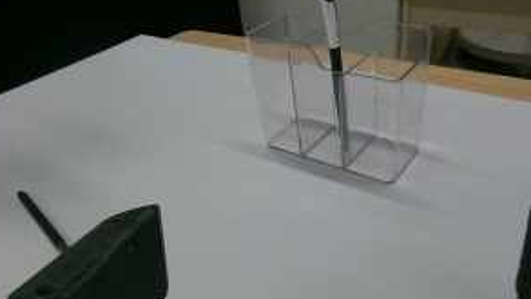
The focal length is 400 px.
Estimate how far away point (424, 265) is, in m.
0.243
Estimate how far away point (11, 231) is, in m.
0.304
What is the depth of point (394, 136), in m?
0.275
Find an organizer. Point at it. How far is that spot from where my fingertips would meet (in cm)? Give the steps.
Where the fingertips would meet: pixel (336, 218), depth ≈ 11.2 cm
Organizer: pixel (348, 106), depth ≈ 27.9 cm
Forward = object depth - fingertip depth = 27.9 - 11.2 = 16.7 cm
Right of the fingertips ≈ 2.2 cm
Down from the fingertips ≈ -7.0 cm
Total distance = √(forward² + right² + down²) = √(16.7² + 2.2² + (-7.0)²) = 18.2 cm
